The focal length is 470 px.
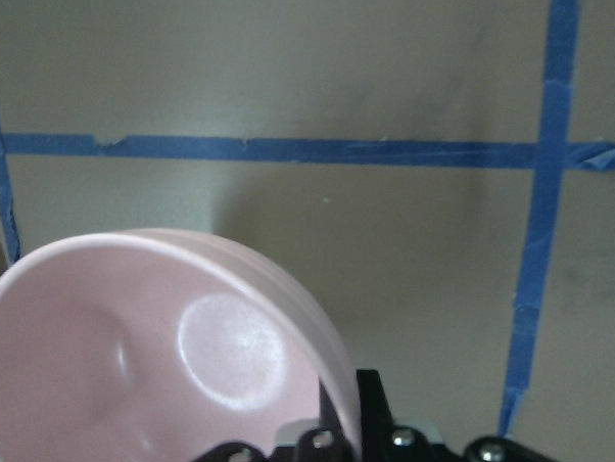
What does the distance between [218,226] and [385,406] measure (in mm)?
113

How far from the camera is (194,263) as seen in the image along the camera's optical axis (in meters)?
0.120

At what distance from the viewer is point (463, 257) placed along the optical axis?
192 millimetres

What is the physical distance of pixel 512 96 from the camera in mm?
170

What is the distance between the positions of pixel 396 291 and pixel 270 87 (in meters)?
0.100

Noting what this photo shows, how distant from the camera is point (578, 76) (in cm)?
16.4

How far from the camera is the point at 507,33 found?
0.540 ft

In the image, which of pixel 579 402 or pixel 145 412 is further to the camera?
pixel 579 402

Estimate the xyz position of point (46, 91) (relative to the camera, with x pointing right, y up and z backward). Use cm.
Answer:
(-11.5, 6.2, -21.0)

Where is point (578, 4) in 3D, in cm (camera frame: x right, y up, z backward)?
(9.1, 7.6, -15.7)

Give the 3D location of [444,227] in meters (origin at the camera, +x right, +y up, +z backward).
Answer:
(0.055, 0.001, -0.190)

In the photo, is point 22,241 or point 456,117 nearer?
point 456,117

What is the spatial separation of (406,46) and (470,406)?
15.6cm

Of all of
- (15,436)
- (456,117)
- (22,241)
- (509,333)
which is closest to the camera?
(15,436)

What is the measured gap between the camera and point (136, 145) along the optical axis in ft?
0.683

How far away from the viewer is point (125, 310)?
0.172m

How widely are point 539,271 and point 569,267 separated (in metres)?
0.011

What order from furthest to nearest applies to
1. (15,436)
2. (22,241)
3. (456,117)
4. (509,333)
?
(22,241), (509,333), (456,117), (15,436)

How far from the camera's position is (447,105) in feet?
0.577

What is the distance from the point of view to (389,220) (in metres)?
0.194

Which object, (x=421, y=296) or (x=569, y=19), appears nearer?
(x=569, y=19)

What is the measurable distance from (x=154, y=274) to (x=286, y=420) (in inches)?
2.81

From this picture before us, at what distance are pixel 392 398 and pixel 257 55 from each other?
0.161m
